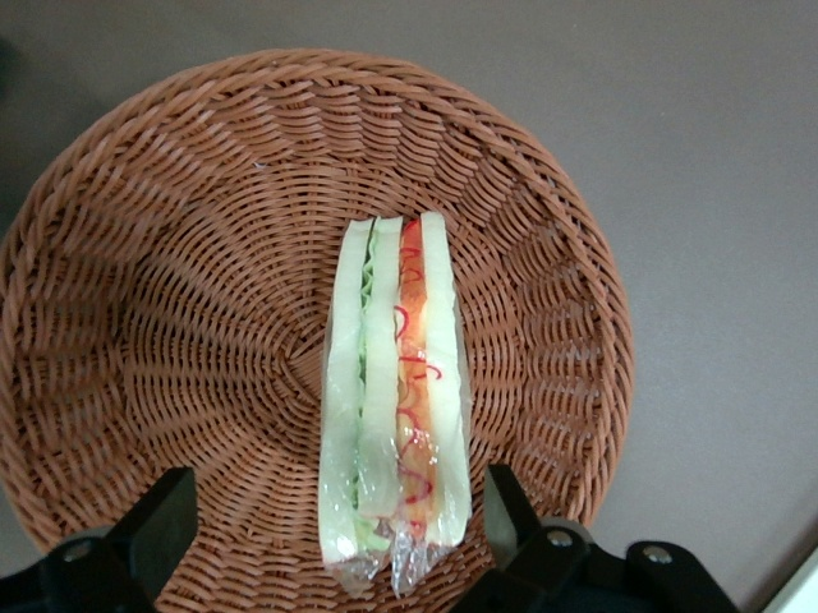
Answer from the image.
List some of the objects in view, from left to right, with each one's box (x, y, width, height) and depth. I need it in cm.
brown wicker basket: [0, 50, 633, 562], 25.7 cm
wrapped sandwich: [318, 213, 154, 381], 16.5 cm

